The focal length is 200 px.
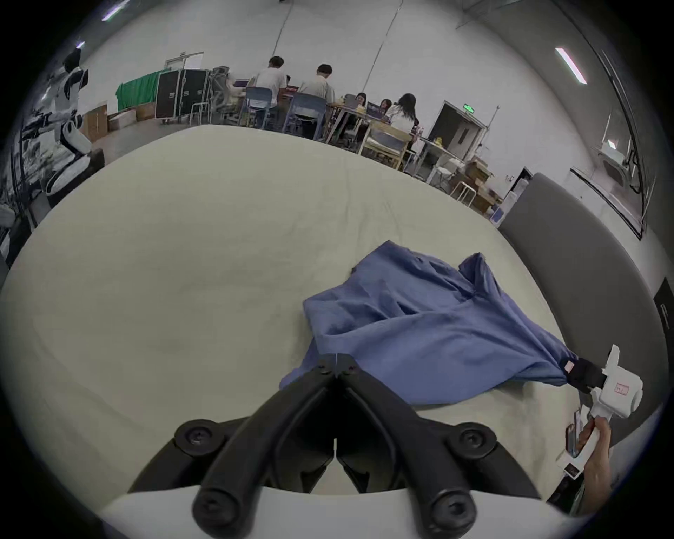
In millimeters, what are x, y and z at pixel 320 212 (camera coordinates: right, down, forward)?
(-35, -123, 409)

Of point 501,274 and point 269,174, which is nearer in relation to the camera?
point 269,174

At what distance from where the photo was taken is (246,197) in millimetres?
372

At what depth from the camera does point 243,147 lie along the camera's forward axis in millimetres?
590

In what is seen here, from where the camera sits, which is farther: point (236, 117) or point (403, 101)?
point (236, 117)

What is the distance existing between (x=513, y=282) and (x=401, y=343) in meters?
0.690

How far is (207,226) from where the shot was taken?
0.940 feet

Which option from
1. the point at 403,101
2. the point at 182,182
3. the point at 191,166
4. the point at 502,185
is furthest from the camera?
the point at 502,185

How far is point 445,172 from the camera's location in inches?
128.96

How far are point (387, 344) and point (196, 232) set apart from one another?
0.321m

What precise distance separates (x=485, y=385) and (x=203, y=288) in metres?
0.377

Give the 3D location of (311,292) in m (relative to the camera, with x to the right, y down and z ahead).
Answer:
(-0.035, 0.030, 0.266)

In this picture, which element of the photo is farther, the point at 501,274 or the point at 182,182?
the point at 501,274

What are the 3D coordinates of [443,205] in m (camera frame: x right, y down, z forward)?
(0.485, -0.299, 0.804)

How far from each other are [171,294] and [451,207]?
3.526 ft

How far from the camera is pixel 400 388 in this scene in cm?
14.8

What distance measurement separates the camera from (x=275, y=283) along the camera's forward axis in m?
0.257

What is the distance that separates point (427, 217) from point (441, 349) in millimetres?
526

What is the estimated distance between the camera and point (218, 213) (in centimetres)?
31.6

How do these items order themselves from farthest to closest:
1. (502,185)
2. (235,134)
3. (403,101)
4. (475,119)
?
(502,185) > (475,119) > (403,101) > (235,134)

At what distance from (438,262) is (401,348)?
26.6 centimetres

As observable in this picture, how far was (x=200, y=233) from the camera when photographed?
273 millimetres

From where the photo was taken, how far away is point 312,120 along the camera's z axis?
215.1 cm
